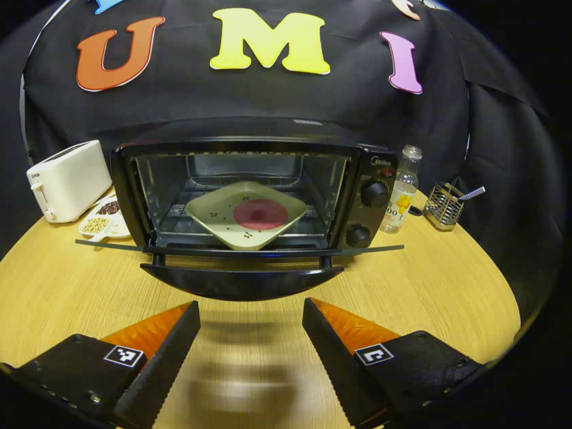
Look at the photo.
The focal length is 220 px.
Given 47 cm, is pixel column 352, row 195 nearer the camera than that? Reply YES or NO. YES
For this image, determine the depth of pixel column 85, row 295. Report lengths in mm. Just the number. 180
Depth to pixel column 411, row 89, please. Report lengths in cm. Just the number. 51.6
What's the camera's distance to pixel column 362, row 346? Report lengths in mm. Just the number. 83
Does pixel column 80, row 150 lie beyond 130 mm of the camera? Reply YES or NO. YES
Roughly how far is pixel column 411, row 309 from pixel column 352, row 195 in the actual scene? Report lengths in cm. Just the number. 19.9
